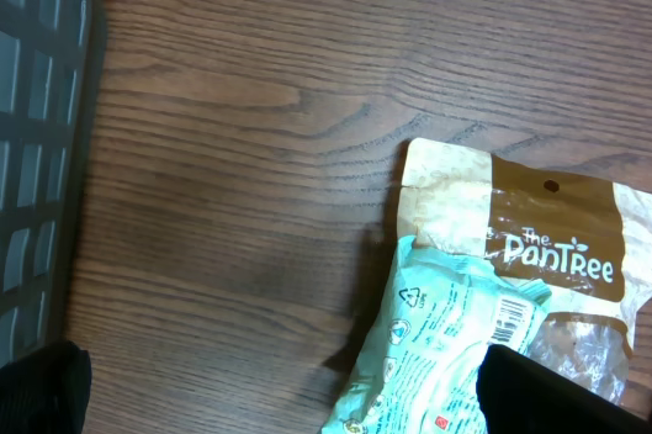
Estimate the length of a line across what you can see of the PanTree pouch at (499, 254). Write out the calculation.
Physical size ≈ 12.9 cm
Opposite edges: (398, 222), (644, 301)
Size in the image = √((644 - 398)² + (301 - 222)²) = 258 px
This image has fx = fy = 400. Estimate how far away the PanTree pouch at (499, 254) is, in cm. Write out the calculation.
Distance from the camera = focal length × physical size / size in the image = 400 × 12.9 / 258 = 20.0 cm
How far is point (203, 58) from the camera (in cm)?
22.7
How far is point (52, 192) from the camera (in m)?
0.189
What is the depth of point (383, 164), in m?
0.226
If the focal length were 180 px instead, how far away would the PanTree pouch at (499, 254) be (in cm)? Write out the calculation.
Distance from the camera = focal length × physical size / size in the image = 180 × 12.9 / 258 = 9.0 cm
